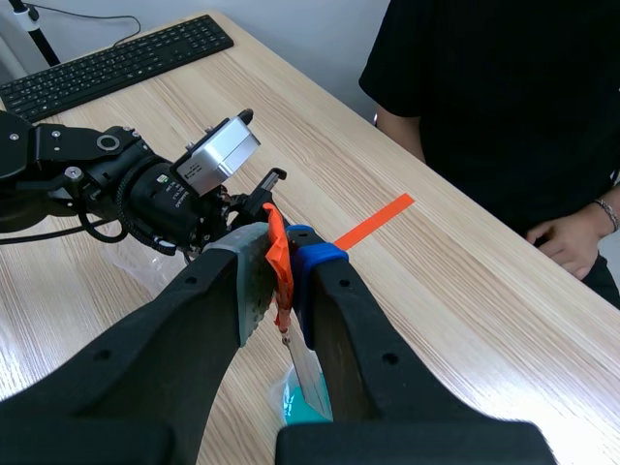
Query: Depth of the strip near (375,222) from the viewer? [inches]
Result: Around 20.4 in.
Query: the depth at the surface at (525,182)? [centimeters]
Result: Around 59.6 cm.
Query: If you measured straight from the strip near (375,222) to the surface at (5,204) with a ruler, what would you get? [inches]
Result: Around 15.5 in.
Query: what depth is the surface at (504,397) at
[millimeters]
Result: Around 392 mm.
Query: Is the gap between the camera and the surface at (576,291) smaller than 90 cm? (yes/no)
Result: Yes.
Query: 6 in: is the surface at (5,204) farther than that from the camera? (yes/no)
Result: Yes.
